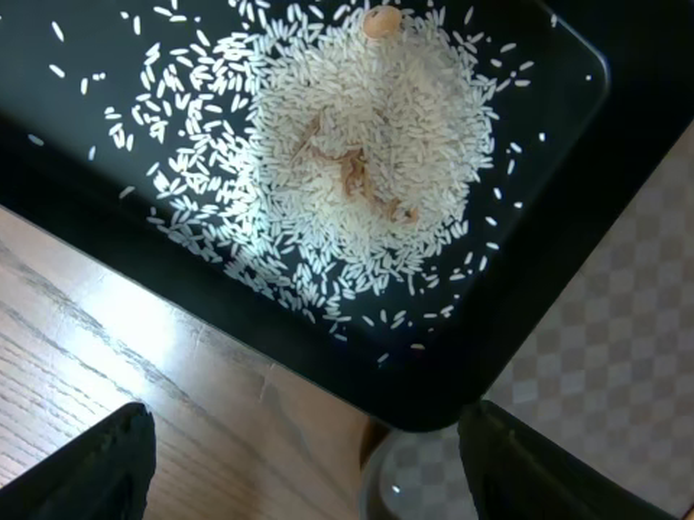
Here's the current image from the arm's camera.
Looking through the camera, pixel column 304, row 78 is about 18.6 cm away.
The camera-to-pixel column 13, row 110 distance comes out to 17.0 cm.
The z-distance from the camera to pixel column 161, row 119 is 18.1 cm.
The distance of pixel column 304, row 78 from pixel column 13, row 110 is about 11.4 cm.
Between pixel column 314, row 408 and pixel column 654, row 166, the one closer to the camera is pixel column 654, row 166.
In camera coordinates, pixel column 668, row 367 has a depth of 25.5 cm.
